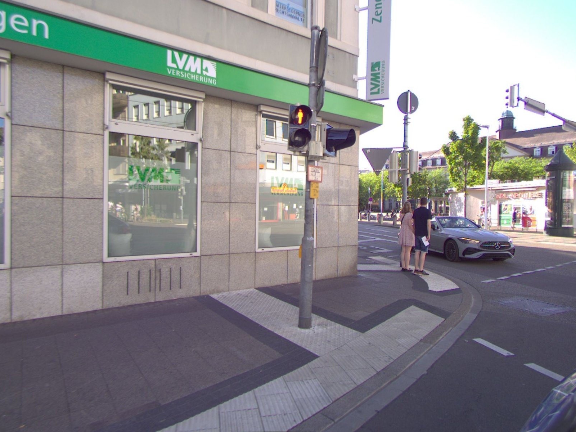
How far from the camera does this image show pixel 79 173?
15.7ft

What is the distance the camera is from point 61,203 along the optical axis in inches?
184

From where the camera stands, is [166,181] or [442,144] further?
[442,144]

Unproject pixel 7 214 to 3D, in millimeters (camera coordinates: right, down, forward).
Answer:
(-3509, -22, 4367)

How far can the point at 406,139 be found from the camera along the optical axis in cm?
975

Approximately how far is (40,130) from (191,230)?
8.08 ft

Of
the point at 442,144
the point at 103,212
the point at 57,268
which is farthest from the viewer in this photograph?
the point at 442,144

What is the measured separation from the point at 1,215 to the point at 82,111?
1639mm

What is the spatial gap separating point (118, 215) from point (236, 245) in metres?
2.00

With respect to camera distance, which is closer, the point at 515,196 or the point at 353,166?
the point at 353,166

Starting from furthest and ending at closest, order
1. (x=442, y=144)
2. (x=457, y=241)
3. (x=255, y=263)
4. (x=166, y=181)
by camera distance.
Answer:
(x=442, y=144), (x=457, y=241), (x=255, y=263), (x=166, y=181)

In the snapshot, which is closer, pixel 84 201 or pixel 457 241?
pixel 84 201

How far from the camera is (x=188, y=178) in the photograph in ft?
18.9

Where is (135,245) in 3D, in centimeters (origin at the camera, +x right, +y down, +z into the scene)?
(-230, 43, 531)

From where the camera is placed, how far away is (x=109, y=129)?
16.5 feet

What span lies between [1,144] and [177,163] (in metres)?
2.23

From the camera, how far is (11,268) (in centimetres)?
438

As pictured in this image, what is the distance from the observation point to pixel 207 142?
5.92 metres

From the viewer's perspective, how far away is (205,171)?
5887mm

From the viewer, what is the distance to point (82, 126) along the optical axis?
480 centimetres

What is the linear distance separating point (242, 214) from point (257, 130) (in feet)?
4.93

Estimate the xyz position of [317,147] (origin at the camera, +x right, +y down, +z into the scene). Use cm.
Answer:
(37, -82, 449)

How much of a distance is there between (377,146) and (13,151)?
8014mm
